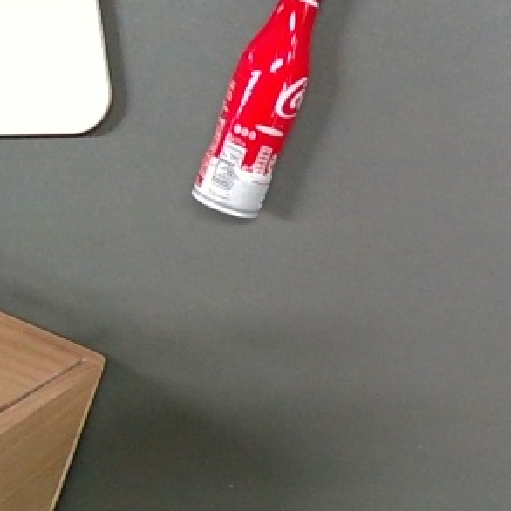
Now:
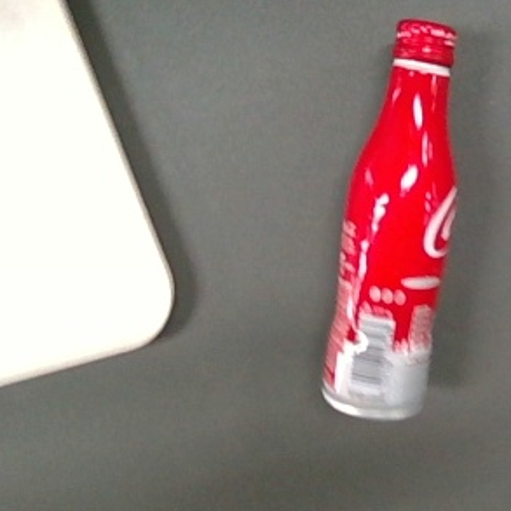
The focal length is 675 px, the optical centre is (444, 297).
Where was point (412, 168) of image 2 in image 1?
[280, 57]
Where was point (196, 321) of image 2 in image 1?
[120, 129]
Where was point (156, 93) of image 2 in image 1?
out of view
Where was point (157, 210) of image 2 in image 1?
[112, 46]
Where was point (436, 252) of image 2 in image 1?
[283, 114]
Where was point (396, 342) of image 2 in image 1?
[244, 164]
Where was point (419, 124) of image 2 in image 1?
[290, 31]
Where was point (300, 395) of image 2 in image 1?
[179, 198]
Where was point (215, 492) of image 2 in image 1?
[104, 254]
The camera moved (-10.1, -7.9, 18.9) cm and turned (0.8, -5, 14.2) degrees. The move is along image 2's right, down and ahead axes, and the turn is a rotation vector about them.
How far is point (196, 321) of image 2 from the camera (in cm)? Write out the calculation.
Match in image 1: (120, 129)
Lens distortion: small
With the camera's turn undone = (120, 129) rotated by (-0.8, 5, -14.2) degrees = (162, 219)
Disparity in y = 219 − 321 = -102 px
Pixels from centre = 219 − 297 = -78 px
Depth = (focal length × move down − pixels from centre × move ahead) ÷ disparity = (675 × (-7.9) − (-78) × 18.9) ÷ (-102) = (-5332.5 − (-1474.2)) ÷ (-102) = -3858.3 ÷ (-102) = 37.8 cm
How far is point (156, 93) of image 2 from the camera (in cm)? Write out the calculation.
Match in image 1: out of view, so can't triangulate
Estimated depth ≈ 34.0 cm
